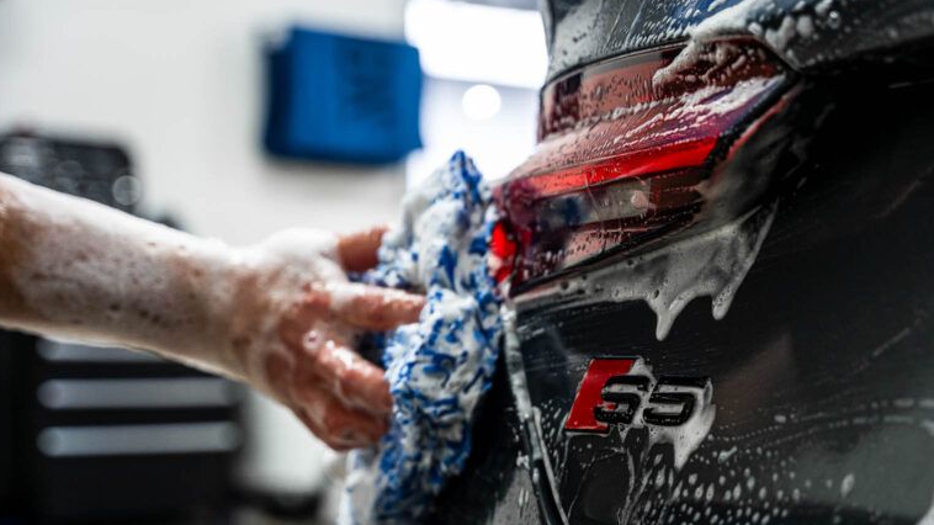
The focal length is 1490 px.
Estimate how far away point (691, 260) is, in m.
0.769
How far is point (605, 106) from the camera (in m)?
0.824
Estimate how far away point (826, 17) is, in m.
0.678
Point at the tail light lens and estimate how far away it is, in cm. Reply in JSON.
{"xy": [629, 149], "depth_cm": 77.2}
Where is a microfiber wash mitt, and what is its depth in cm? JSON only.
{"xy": [430, 351], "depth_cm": 87.8}
